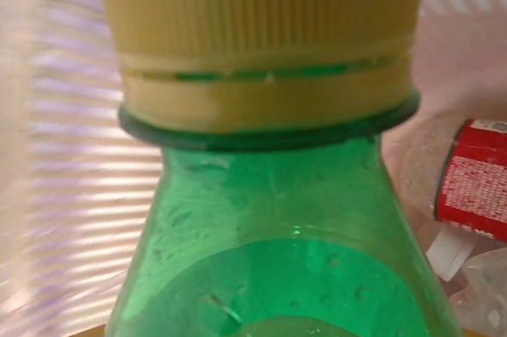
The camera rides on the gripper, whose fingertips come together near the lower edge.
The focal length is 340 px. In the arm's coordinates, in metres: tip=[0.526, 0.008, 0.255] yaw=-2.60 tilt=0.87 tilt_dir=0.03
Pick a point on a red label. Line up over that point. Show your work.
Red label: pixel (491, 180)
Spot straight below the gripper: (466, 243)
Offset right in the image ≈ 0.019 m
Offset up in the image ≈ 0.039 m
Image right, in the arm's axes = (cos(yaw), sin(yaw)) = (cos(-2.60), sin(-2.60)) = (-0.857, -0.516)
Image up, in the arm's axes = (-sin(yaw), cos(yaw)) = (0.516, -0.857)
Move = offset right * image right + offset up * image up = 0.019 * (-0.857, -0.516) + 0.039 * (0.516, -0.857) = (0.004, -0.043) m
New position = tip + move = (0.526, 0.008) + (0.004, -0.043) = (0.530, -0.035) m
Distance to move = sqrt(0.004^2 + (-0.043)^2) = 0.043 m
Lined up to begin with (within 0.02 m)? 0.043 >= 0.02, so no
